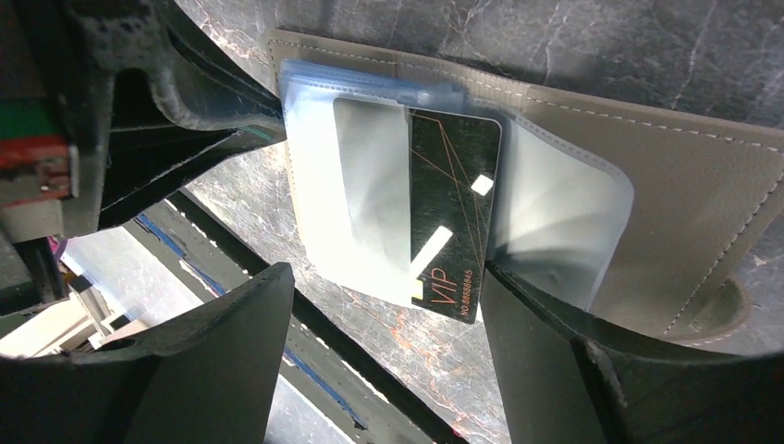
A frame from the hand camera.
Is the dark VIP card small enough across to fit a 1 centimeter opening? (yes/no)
no
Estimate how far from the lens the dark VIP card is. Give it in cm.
11.7 centimeters
